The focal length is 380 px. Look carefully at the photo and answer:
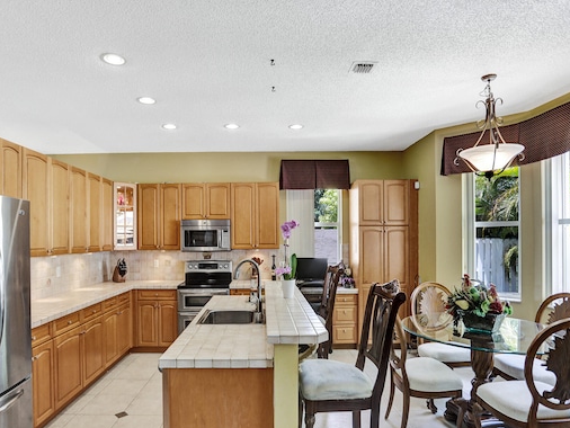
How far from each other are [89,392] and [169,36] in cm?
326

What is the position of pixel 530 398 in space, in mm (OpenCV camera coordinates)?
(1491, 1127, 2384)

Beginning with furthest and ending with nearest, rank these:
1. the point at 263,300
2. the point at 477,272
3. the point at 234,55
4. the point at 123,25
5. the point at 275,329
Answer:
the point at 477,272 > the point at 263,300 > the point at 234,55 > the point at 123,25 > the point at 275,329

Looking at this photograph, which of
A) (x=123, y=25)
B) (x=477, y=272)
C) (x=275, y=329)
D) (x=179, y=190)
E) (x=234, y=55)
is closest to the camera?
(x=275, y=329)

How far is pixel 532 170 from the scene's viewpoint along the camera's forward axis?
150 inches

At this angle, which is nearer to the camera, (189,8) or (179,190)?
(189,8)

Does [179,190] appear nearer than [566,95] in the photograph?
No

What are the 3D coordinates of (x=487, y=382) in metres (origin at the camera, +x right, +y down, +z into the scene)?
(1.45, 1.21, 2.79)

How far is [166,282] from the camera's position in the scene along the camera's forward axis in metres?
5.15

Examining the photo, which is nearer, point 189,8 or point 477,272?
point 189,8

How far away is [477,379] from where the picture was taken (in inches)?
110

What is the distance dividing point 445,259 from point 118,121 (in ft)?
12.6

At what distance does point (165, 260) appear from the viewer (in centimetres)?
536

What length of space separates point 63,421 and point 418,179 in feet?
14.9

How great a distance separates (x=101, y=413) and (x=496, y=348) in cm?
306

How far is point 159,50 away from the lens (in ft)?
7.93

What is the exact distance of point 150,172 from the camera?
542 centimetres

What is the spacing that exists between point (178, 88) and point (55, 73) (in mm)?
868

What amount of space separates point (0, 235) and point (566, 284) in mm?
4445

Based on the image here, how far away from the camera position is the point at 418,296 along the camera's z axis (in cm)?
397

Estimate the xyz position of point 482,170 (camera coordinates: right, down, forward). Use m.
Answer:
(1.47, -0.32, 2.95)

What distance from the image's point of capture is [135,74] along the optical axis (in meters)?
2.77

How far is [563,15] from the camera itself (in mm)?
2152
